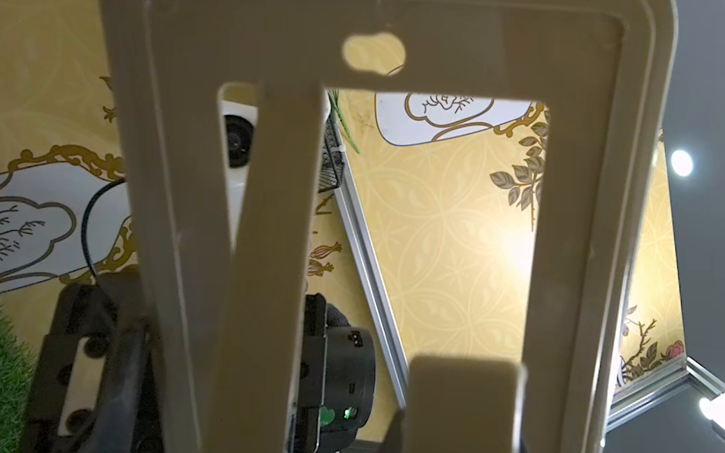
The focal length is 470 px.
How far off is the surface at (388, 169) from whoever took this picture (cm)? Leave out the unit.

68.2

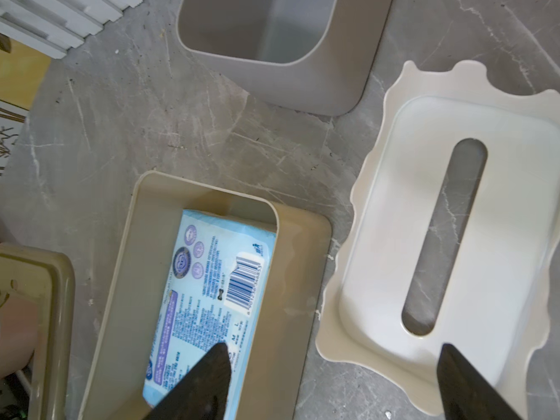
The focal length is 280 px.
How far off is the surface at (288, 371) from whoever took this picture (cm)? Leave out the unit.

22.1

